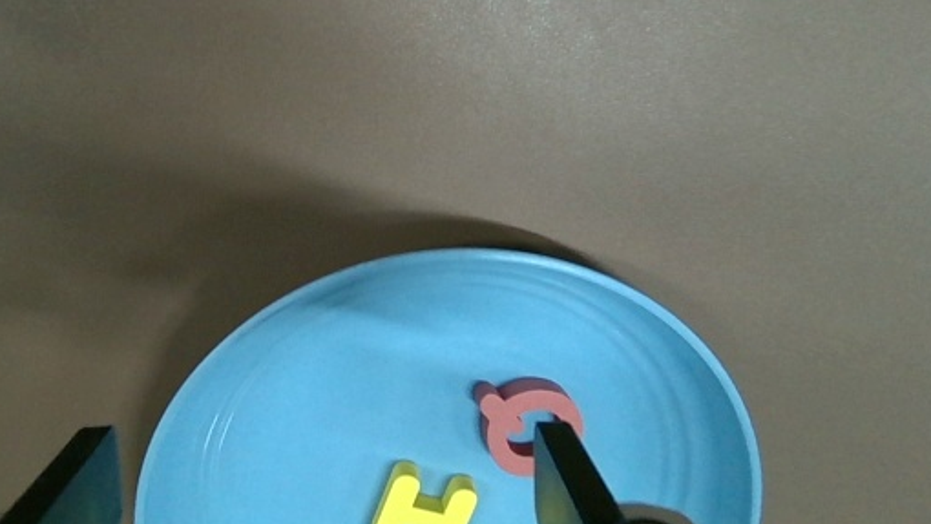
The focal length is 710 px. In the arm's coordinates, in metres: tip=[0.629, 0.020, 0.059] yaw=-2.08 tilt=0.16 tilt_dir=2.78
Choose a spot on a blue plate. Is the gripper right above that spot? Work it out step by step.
Blue plate: pixel (347, 382)
Where the gripper would land: (332, 322)
Error right in the picture ≈ 0.004 m
Error up in the picture ≈ -0.023 m
Picture right, in the arm's axes = (cos(yaw), sin(yaw)) = (cos(-2.08), sin(-2.08)) = (-0.487, -0.873)
Picture up, in the arm's axes = (-sin(yaw), cos(yaw)) = (0.873, -0.487)
Move = error right * picture right + error up * picture up = 0.004 * (-0.487, -0.873) + (-0.023) * (0.873, -0.487) = (-0.022, 0.008) m
New position = tip + move = (0.629, 0.020) + (-0.022, 0.008) = (0.607, 0.028) m
Length of the move = sqrt((-0.022)^2 + 0.008^2) = 0.023 m
Lined up (within 0.02 m)? 0.023 >= 0.02, so no
